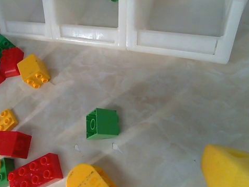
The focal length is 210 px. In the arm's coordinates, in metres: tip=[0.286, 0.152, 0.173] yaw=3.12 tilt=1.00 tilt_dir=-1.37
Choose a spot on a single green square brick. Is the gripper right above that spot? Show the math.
Single green square brick: pixel (102, 123)
Where the gripper would land: (149, 177)
Offset right in the image ≈ -0.043 m
Offset up in the image ≈ 0.057 m
Image right, in the arm's axes = (cos(yaw), sin(yaw)) = (cos(3.12), sin(3.12)) = (-1.000, 0.022)
Image up, in the arm's axes = (-sin(yaw), cos(yaw)) = (-0.022, -1.000)
Move = offset right × image right + offset up × image up = -0.043 × (-1.000, 0.022) + 0.057 × (-0.022, -1.000) = (0.042, -0.058) m
Target = tip + move = (0.286, 0.152) + (0.042, -0.058) = (0.328, 0.094) m
Distance to move = √(0.042² + (-0.058)²) = 0.072 m
Lined up (within 0.02 m)? 0.072 ≥ 0.02, so no
